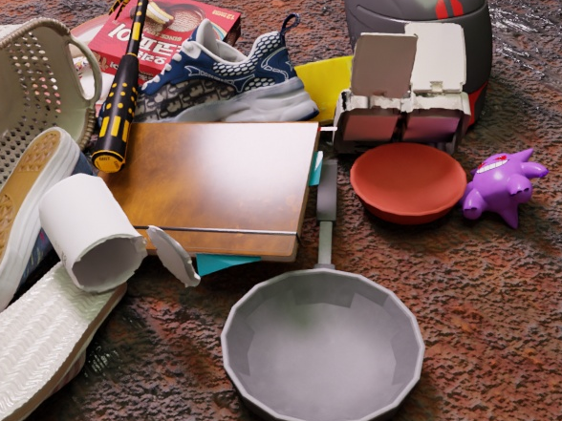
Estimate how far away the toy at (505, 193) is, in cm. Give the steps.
Edge pixels: (463, 215), (547, 169)
True size ≈ 10.1 cm
Size in pixels = √((547 - 463)² + (215 - 169)²) = 96 px
Focal length ≈ 880 px
Distance = focal length · true size / size in pixels = 880 · 10.1 / 96 = 92.6 cm
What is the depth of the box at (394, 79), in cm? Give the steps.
Edge pixels: (335, 106), (471, 106)
True size ≈ 14.9 cm
Size in pixels = 471 - 335 = 136 px
Distance = focal length · true size / size in pixels = 880 · 14.9 / 136 = 96.4 cm
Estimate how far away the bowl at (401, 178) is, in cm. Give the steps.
Edge pixels: (350, 181), (466, 181)
True size ≈ 12.6 cm
Size in pixels = 466 - 350 = 116 px
Distance = focal length · true size / size in pixels = 880 · 12.6 / 116 = 95.6 cm
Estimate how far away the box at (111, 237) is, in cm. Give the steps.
Edge pixels: (64, 178), (195, 286)
True size ≈ 16.1 cm
Size in pixels = √((195 - 64)² + (286 - 178)²) = 170 px
Distance = focal length · true size / size in pixels = 880 · 16.1 / 170 = 83.3 cm
